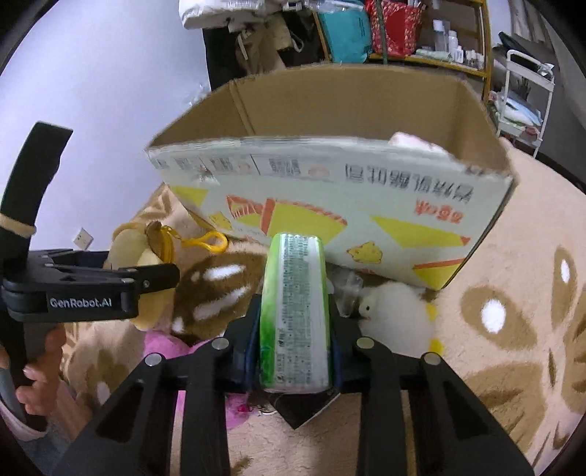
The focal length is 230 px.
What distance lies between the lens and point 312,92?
19.3 cm

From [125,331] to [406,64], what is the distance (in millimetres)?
1131

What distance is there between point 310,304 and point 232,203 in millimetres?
100

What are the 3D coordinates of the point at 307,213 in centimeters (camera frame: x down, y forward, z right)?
(-1.7, 13.1, 0.9)

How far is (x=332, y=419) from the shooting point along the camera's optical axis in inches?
4.58

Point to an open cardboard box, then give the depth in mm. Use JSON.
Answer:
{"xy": [329, 190], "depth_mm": 107}

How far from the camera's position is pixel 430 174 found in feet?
0.237

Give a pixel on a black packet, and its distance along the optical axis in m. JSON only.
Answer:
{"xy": [300, 409], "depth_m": 0.105}

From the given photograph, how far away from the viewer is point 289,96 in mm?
206

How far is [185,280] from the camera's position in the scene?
0.699 feet

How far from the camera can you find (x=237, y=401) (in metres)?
0.112

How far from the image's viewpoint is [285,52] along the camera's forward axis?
0.747m

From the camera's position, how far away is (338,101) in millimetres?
190

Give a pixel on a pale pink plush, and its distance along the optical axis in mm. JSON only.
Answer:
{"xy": [414, 141], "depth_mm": 145}

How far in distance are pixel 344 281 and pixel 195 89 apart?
120.4 centimetres

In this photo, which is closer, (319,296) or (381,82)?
(319,296)

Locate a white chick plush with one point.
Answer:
(396,314)

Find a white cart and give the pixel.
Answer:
[527, 91]

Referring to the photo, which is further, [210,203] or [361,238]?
[210,203]

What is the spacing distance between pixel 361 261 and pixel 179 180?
0.153 meters

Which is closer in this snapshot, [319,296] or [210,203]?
[319,296]

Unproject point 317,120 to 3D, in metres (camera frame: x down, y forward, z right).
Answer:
(-0.134, 0.221, 0.028)

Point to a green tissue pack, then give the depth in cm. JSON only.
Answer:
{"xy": [293, 311], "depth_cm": 8.9}
